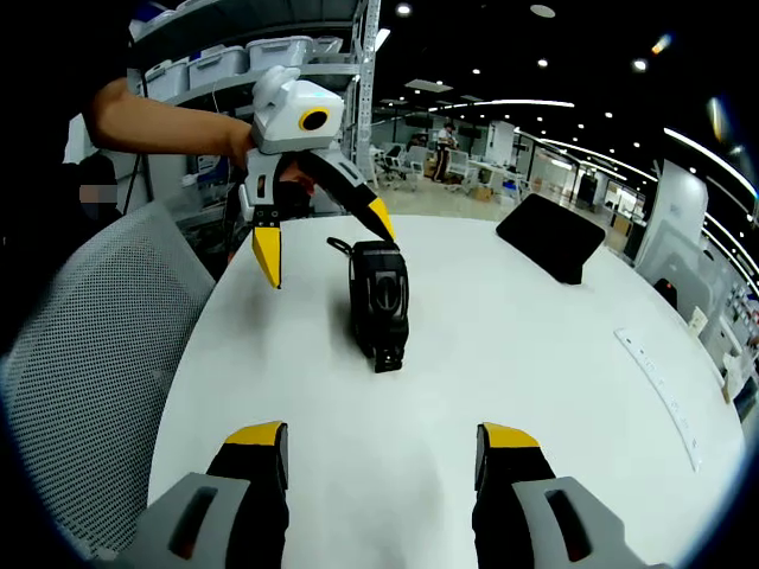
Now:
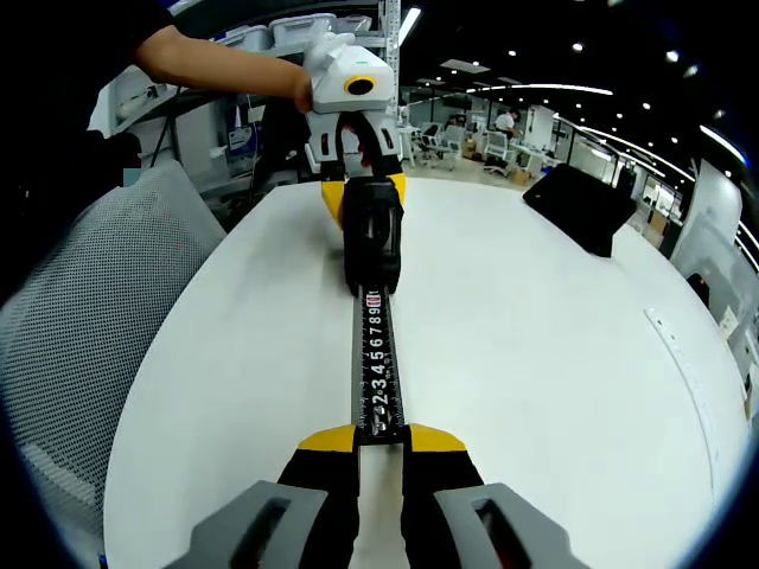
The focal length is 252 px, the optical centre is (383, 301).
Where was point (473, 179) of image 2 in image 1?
[437, 202]
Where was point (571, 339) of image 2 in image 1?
[550, 366]
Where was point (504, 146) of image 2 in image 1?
[466, 164]
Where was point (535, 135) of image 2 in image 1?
[496, 150]
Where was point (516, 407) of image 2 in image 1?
hidden
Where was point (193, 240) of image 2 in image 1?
[184, 285]
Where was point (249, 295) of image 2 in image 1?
[260, 351]
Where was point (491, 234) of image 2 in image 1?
[471, 272]
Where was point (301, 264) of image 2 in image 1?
[305, 316]
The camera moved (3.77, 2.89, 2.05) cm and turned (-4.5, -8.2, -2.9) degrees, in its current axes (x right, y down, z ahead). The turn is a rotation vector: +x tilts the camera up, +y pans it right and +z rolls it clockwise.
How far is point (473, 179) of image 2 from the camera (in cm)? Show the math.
In image 1: (437, 202)
Lens distortion: too large to triangulate
Depth by eye ~ 288.3 cm
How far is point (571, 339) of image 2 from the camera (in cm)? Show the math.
In image 1: (550, 366)
Lens distortion: too large to triangulate
Depth by eye ~ 17.7 cm
